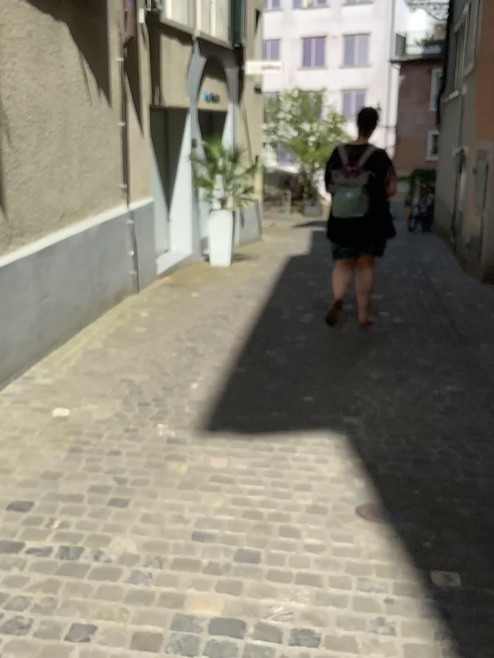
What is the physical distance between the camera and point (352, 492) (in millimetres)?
3142

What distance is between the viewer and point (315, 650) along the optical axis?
2.11 meters

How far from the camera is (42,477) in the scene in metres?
3.14

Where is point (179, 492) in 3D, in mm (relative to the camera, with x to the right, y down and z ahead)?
(-266, 641, 3075)

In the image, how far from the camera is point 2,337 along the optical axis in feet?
14.4

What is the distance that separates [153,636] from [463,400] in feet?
8.77

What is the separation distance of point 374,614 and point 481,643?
0.99 feet

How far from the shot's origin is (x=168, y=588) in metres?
2.39

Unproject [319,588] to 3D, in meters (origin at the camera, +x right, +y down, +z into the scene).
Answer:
(0.22, 0.80, 2.43)

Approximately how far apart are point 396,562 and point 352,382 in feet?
6.86

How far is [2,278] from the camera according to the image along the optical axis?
174 inches

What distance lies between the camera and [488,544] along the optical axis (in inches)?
109

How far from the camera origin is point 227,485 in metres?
3.16

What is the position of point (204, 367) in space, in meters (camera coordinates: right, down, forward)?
(-0.26, 0.24, 4.90)

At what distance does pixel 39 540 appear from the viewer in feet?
8.65
